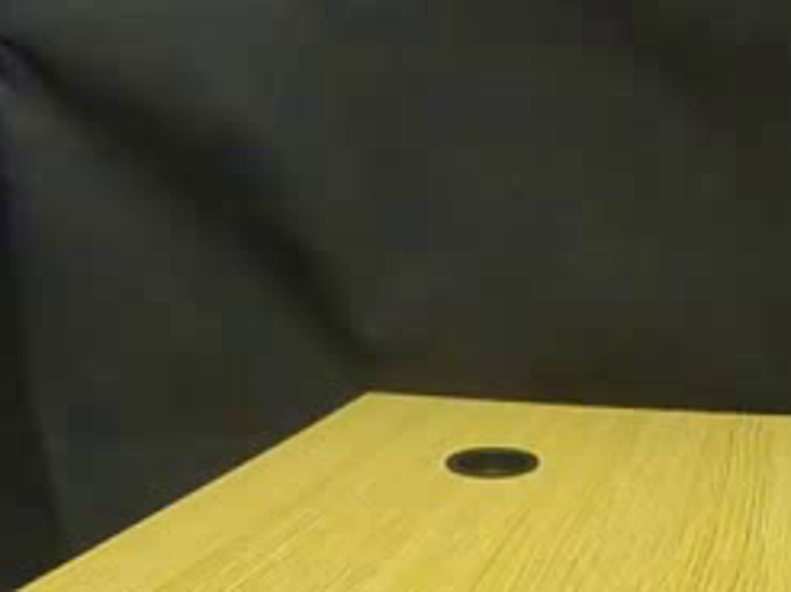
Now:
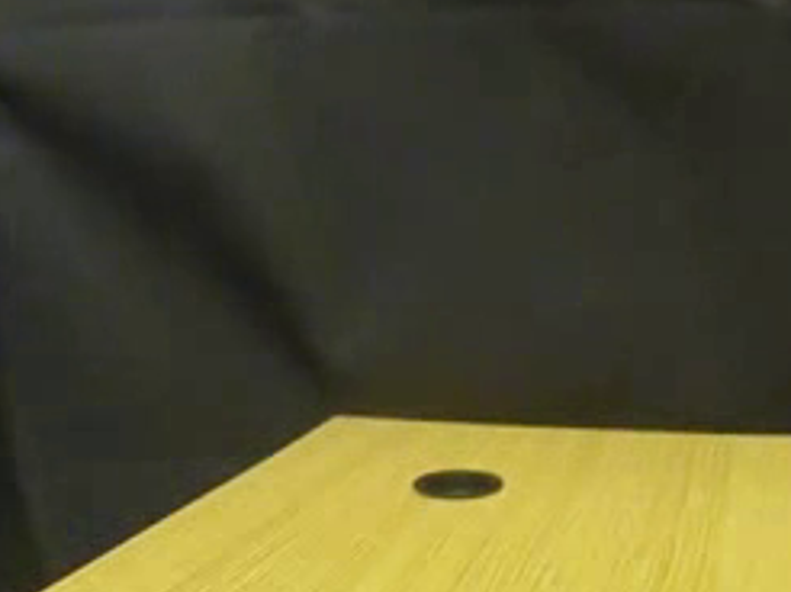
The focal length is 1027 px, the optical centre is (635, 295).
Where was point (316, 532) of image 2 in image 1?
[344, 511]
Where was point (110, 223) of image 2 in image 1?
[140, 195]
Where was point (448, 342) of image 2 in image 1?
[485, 319]
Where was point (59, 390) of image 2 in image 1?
[85, 366]
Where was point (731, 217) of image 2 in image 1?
[777, 192]
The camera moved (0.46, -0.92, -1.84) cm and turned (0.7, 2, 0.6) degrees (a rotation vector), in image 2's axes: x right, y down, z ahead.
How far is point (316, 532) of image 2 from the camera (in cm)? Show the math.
In image 1: (344, 511)
Lens distortion: too large to triangulate
Depth by eye ~ 52.7 cm
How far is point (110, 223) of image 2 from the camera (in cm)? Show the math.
In image 1: (140, 195)
Lens distortion: too large to triangulate
Depth by eye ~ 66.2 cm
